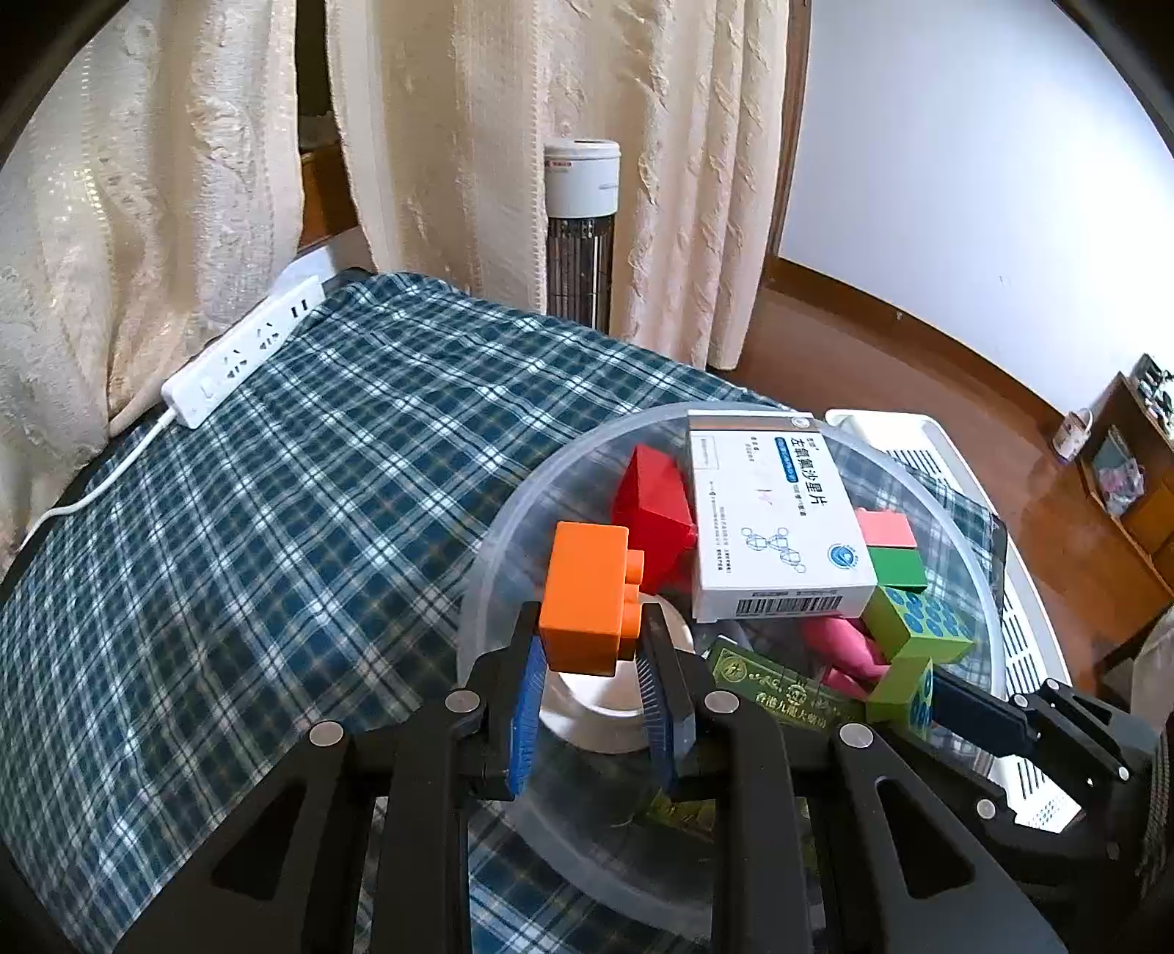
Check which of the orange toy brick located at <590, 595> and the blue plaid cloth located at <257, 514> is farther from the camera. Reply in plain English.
Between the orange toy brick located at <590, 595> and the blue plaid cloth located at <257, 514>, the greater distance from the camera belongs to the blue plaid cloth.
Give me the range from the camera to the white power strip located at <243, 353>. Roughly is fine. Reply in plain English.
Looking through the camera, the white power strip located at <243, 353> is about 29 cm away.
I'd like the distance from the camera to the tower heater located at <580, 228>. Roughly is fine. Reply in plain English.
From where the picture was taken, the tower heater located at <580, 228> is about 51 cm away.
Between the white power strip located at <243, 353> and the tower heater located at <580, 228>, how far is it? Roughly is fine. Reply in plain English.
The direct distance between the tower heater located at <580, 228> and the white power strip located at <243, 353> works out to 42 cm.
